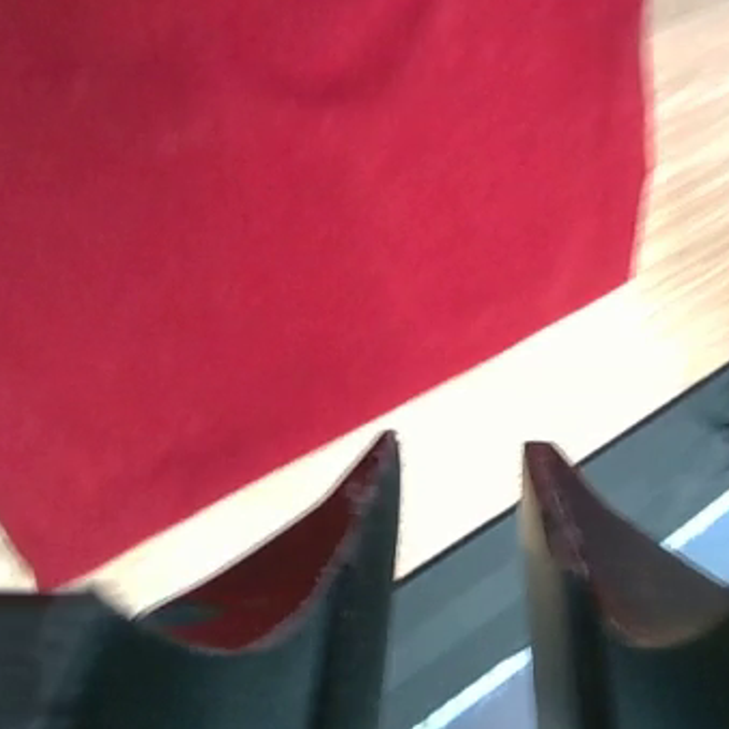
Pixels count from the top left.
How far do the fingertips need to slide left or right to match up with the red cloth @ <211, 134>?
0.065 m to the left

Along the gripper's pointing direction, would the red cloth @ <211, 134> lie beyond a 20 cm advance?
nope

